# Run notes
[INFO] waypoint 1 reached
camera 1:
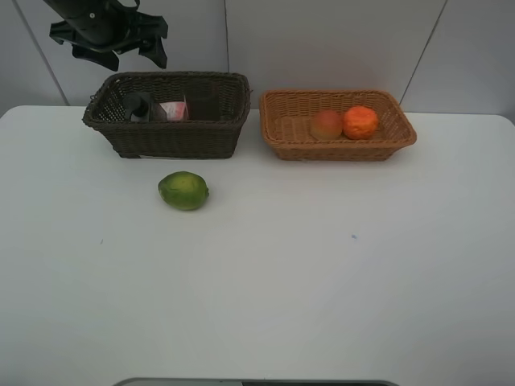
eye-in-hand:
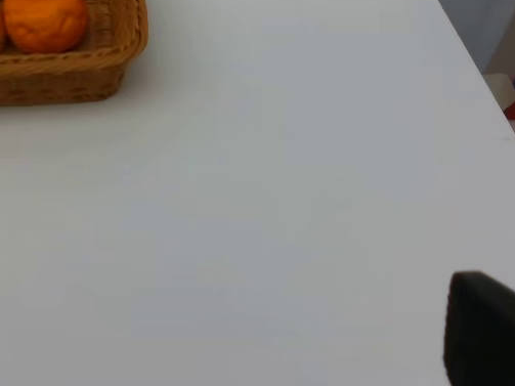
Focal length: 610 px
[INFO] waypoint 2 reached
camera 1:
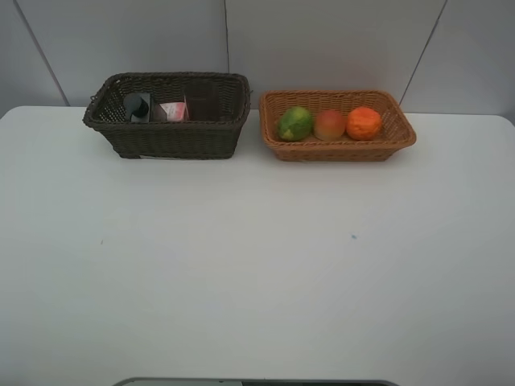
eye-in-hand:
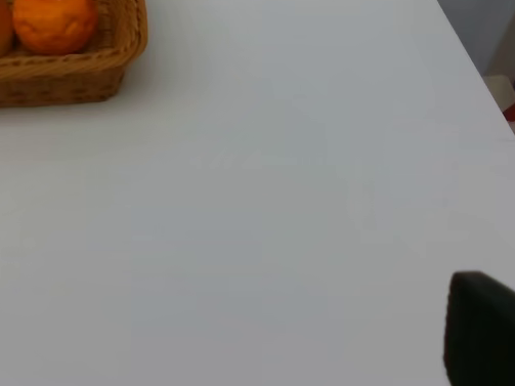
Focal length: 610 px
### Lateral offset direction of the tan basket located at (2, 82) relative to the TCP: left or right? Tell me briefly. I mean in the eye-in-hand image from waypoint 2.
Left.

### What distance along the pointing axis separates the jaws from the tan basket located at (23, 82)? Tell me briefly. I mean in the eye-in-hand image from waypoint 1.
38.1 cm from the fingertips.

